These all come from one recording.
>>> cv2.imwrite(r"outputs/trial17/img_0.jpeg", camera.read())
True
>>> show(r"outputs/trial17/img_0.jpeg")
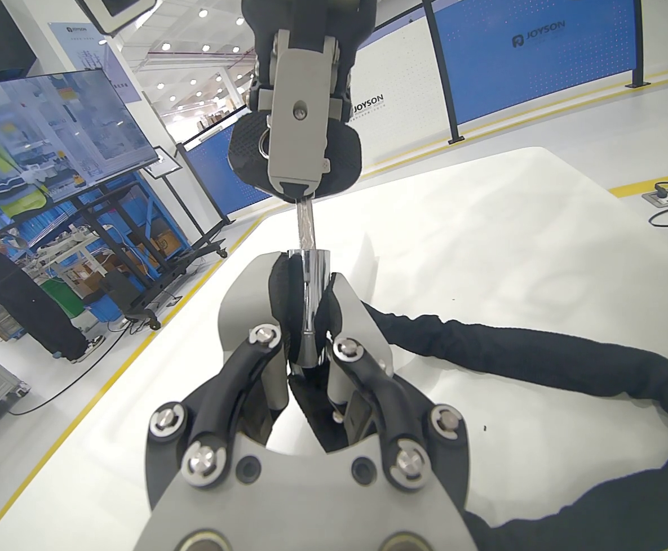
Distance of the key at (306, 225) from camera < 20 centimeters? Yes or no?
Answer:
yes
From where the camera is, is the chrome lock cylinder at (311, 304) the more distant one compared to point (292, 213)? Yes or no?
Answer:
no
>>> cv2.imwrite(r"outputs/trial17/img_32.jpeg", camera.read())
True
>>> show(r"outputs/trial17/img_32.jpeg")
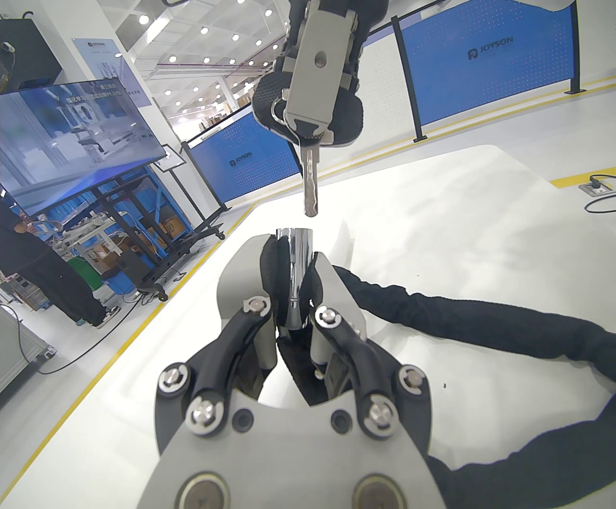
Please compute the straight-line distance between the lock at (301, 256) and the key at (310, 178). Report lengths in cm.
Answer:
3.9 centimeters
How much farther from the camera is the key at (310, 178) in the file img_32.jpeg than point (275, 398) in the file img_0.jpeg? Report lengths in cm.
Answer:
2.7 centimeters
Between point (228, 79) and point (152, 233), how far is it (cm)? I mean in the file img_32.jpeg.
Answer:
402.5 centimeters
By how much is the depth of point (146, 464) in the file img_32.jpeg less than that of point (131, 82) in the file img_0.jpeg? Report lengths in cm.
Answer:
244.6 centimeters
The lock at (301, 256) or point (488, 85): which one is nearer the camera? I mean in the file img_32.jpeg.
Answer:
the lock at (301, 256)
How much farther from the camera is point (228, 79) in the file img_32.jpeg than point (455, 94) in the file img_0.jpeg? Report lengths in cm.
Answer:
229.4 centimeters
